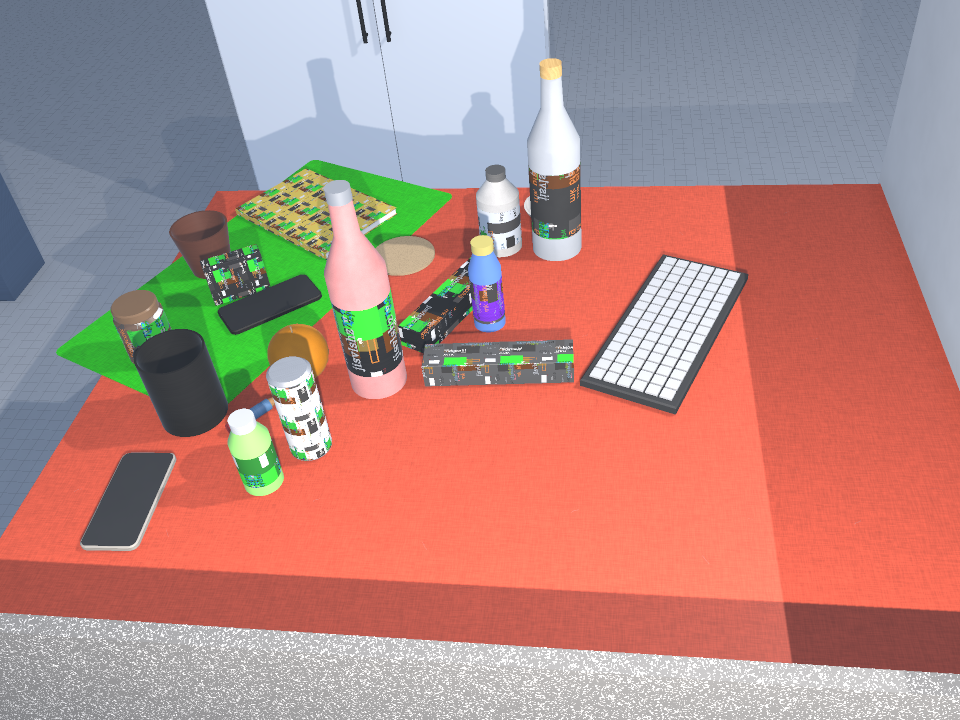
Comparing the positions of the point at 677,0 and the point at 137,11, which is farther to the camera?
the point at 137,11

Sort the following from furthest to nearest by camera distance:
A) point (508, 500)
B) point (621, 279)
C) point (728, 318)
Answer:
point (621, 279) > point (728, 318) > point (508, 500)

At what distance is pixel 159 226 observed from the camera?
2.87 m

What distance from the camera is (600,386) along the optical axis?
116.7 centimetres

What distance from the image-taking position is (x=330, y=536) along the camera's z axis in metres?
1.04

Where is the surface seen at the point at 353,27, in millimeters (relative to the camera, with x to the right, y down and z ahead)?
(-320, -842, 2298)

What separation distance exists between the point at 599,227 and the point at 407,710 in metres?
0.85

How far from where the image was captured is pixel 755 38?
3522 mm

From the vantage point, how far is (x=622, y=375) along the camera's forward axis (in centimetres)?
117.1

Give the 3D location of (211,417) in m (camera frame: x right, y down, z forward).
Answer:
(-0.348, 0.075, 1.177)

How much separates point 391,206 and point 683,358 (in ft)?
1.96

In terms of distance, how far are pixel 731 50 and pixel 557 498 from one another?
2.89 m

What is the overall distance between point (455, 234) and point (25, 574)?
0.79m

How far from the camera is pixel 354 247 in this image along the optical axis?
106.6cm

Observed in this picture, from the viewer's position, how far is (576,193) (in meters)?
1.33

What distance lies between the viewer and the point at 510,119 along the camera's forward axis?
2444 mm

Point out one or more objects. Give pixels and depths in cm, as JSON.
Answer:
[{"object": "phone", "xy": [128, 502], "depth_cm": 109.4}, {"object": "book", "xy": [308, 212], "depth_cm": 154.0}]

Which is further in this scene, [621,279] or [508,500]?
[621,279]
